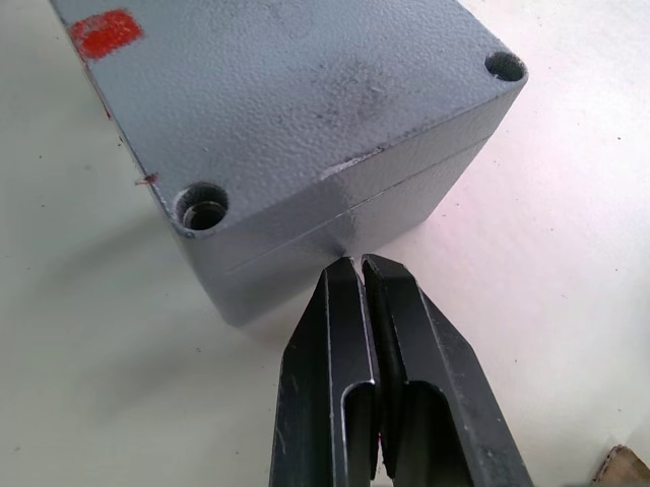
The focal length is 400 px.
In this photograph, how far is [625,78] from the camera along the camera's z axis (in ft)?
0.501

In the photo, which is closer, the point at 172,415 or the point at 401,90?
the point at 401,90

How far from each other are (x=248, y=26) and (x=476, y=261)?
87 millimetres

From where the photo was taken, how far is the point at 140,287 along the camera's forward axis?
4.14 inches

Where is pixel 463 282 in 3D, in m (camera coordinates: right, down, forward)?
(0.040, 0.011, 0.115)

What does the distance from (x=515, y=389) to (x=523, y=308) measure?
0.89 inches

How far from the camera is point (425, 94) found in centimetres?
6.7

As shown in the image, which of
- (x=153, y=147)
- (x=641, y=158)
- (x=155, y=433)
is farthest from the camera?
(x=641, y=158)

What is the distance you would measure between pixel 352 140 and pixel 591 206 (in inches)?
4.18

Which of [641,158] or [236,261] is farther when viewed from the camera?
[641,158]

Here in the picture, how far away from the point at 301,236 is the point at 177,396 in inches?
2.12

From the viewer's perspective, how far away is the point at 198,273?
0.219 ft

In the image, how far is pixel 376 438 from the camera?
6.4 centimetres

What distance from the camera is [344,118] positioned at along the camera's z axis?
6.4 centimetres

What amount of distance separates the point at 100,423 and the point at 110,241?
46 mm

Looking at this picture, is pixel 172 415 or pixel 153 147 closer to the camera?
pixel 153 147

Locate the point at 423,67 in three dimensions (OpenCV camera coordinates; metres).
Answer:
(0.017, -0.031, 0.069)

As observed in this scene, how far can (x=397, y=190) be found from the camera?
3.19 inches

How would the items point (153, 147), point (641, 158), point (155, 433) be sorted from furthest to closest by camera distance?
1. point (641, 158)
2. point (155, 433)
3. point (153, 147)

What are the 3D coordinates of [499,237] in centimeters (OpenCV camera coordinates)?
(5.4, -0.2, 12.1)

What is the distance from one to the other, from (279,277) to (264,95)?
0.039 metres

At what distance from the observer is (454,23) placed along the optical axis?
0.244 ft

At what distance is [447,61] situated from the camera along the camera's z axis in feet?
0.231
